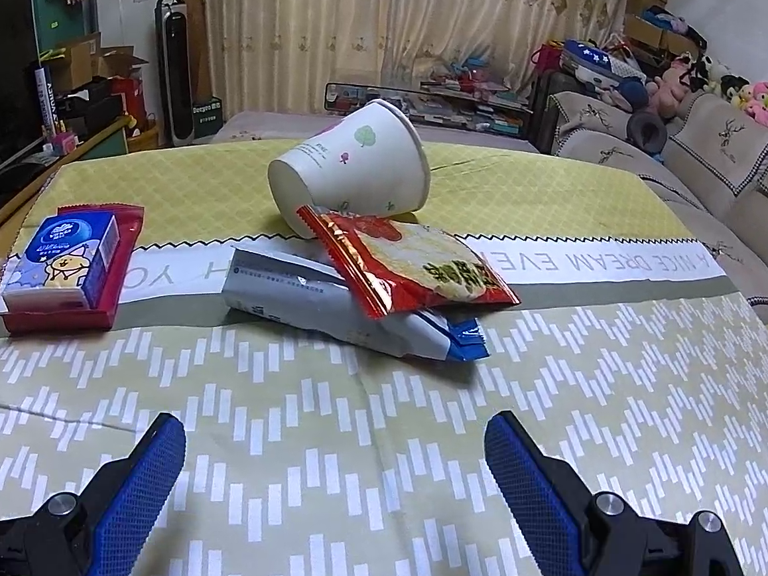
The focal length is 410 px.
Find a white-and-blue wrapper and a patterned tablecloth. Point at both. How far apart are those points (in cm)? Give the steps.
White-and-blue wrapper: pixel (354, 320), depth ~ 17.9 cm
Patterned tablecloth: pixel (321, 539), depth ~ 12.3 cm
Offset in the image plane ~ 7.5 cm
Depth offset = 17.9 - 12.3 = 5.6 cm
Distance = sqrt(offset in the image plane**2 + depth offset**2) = sqrt(7.5**2 + 5.6**2) = 9.4 cm
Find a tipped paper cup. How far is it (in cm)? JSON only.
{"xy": [354, 167], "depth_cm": 22.2}
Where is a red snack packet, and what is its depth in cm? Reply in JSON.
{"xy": [414, 267], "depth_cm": 18.6}
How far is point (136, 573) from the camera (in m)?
0.107
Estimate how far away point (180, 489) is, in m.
0.133
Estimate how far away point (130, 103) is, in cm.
174.9
